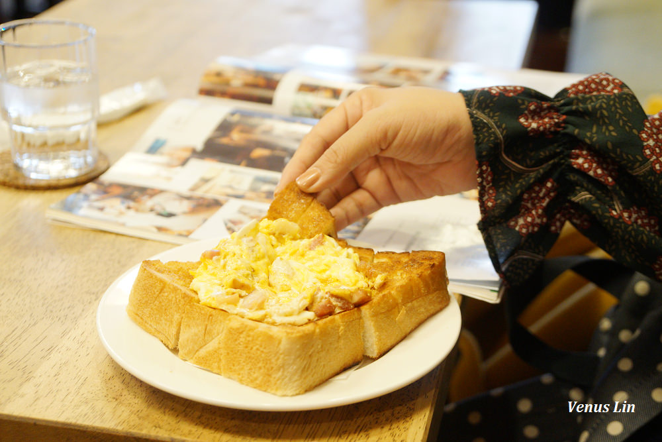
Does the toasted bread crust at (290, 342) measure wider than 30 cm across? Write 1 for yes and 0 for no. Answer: 0
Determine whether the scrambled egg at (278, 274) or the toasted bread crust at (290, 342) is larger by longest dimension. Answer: I'd go with the toasted bread crust.
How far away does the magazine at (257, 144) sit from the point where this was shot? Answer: It's about 78.9 cm away.
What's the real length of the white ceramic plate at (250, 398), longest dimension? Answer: It measures roughly 17.4 cm.
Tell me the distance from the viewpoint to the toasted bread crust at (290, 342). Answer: 46.4 cm.
